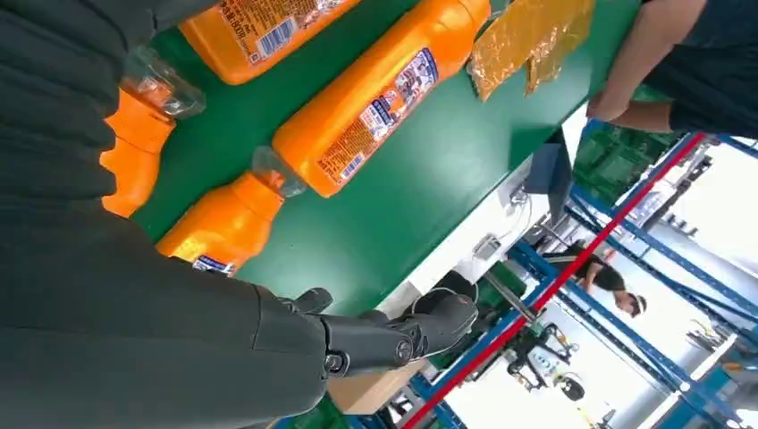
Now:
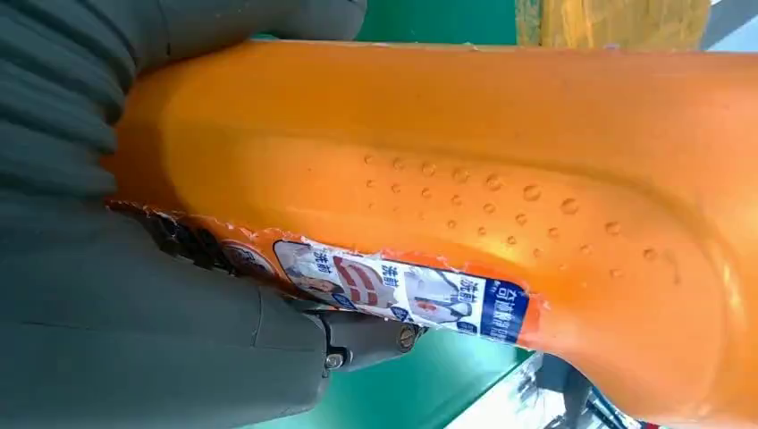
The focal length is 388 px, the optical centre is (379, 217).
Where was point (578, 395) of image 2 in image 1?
[561, 193]
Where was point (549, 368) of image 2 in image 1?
[536, 174]
